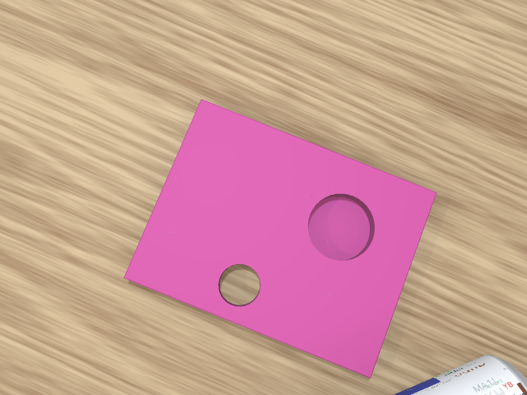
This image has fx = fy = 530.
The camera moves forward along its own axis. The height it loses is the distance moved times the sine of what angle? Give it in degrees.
82

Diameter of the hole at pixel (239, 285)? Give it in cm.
2.0

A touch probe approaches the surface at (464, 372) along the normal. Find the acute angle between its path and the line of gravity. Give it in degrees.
82

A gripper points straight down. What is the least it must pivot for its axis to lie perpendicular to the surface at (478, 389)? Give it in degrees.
53

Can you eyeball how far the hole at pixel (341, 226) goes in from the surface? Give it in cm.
1.0

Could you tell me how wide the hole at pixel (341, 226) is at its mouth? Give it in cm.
3.3

